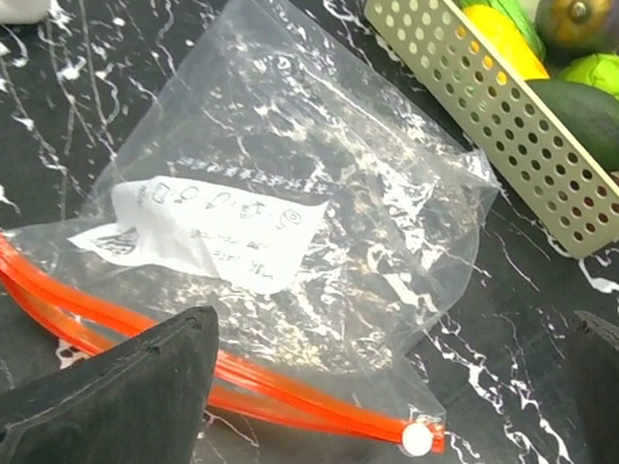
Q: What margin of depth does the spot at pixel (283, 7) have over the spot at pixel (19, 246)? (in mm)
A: The depth offset of the spot at pixel (283, 7) relative to the spot at pixel (19, 246) is 91 mm.
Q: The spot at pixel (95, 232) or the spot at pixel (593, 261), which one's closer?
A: Comparing the spot at pixel (593, 261) and the spot at pixel (95, 232), the smaller distance from the camera belongs to the spot at pixel (95, 232).
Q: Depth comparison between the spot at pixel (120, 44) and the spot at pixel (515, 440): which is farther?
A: Seen from the camera, of the spot at pixel (120, 44) and the spot at pixel (515, 440) the further one is the spot at pixel (120, 44).
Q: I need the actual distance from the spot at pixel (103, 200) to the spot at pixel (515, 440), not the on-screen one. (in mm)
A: The vector from the spot at pixel (103, 200) to the spot at pixel (515, 440) has a length of 286 mm.
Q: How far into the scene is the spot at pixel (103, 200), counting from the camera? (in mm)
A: In camera coordinates, the spot at pixel (103, 200) has a depth of 349 mm.
